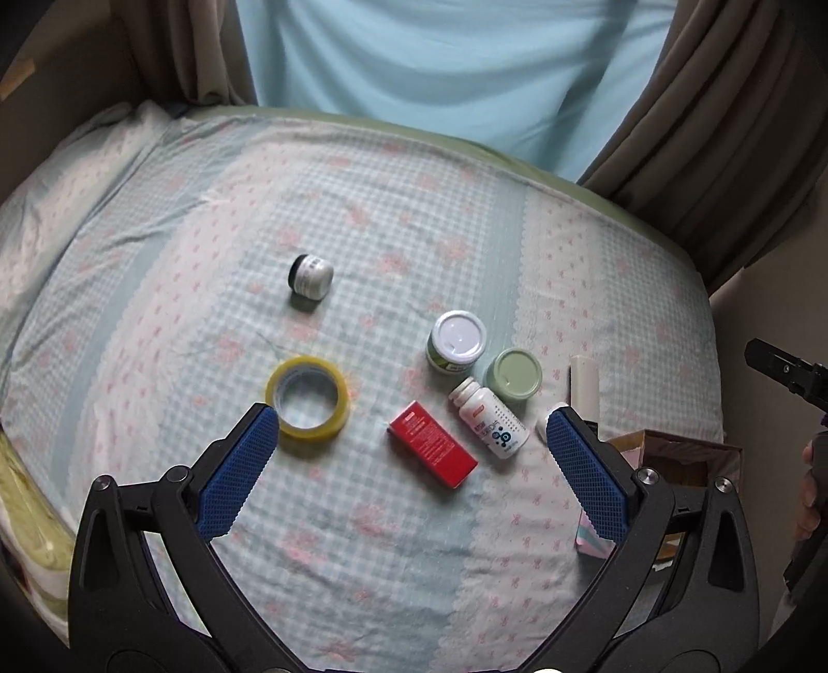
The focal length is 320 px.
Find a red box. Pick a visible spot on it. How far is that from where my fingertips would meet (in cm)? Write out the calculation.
Where the fingertips would meet: pixel (412, 403), depth ≈ 13.1 cm
Red box: pixel (433, 445), depth ≈ 32.4 cm
Forward = object depth - fingertip depth = 32.4 - 13.1 = 19.3 cm
Right of the fingertips ≈ 2.3 cm
Down from the fingertips ≈ 10.0 cm
Straight-line distance = √(forward² + right² + down²) = √(19.3² + 2.3² + 10.0²) = 21.9 cm
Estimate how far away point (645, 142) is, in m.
0.50
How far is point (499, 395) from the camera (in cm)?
37.1
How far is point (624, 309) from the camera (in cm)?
50.2
